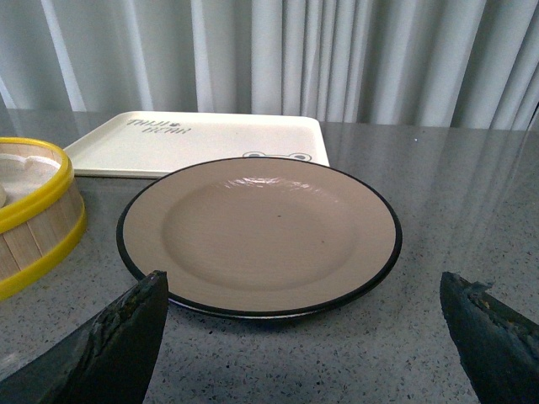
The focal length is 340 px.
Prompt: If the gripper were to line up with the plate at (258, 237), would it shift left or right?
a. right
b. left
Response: b.

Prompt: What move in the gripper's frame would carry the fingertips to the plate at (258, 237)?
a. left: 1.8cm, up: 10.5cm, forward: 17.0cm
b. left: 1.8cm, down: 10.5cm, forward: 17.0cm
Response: b.

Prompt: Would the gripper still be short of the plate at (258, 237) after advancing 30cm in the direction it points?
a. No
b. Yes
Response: a.

